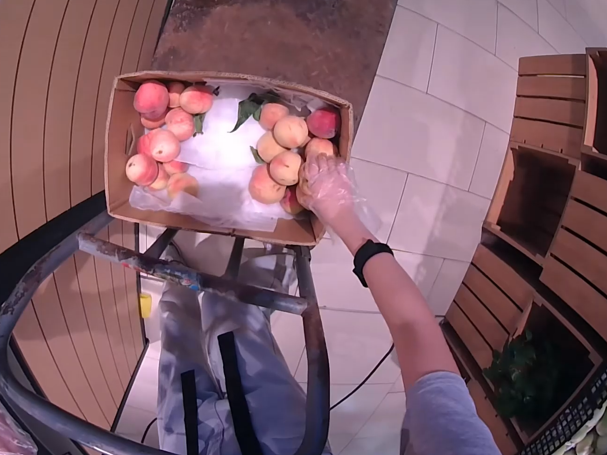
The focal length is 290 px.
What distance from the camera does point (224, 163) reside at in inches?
24.10

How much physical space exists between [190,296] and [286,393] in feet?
2.02

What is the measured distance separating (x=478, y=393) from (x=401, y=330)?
1.05 metres

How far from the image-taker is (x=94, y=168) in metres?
0.54

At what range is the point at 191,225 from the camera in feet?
1.83

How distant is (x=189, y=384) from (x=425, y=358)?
439 millimetres

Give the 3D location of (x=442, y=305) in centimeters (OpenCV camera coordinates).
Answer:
(69.7, 38.3, 127.9)

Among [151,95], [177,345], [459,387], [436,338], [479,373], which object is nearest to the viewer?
[459,387]

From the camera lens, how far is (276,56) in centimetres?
61.8

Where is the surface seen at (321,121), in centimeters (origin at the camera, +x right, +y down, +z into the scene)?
(3.7, -21.0, 54.3)

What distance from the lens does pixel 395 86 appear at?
2.876 feet

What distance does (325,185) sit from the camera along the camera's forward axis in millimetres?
496

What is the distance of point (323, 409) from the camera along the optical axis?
0.32 meters

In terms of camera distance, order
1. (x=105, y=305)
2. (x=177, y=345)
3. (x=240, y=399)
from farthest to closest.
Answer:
(x=105, y=305)
(x=177, y=345)
(x=240, y=399)

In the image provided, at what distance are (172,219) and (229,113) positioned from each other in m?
0.26

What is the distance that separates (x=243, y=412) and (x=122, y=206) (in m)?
0.48

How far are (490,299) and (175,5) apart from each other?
1.48 metres

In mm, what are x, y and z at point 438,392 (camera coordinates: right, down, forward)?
(131, 155, 219)

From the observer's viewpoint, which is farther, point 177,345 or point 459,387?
point 177,345

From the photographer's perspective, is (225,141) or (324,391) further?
(225,141)

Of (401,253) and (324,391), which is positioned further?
(401,253)

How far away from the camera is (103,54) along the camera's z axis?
1.436ft

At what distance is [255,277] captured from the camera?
0.68 meters
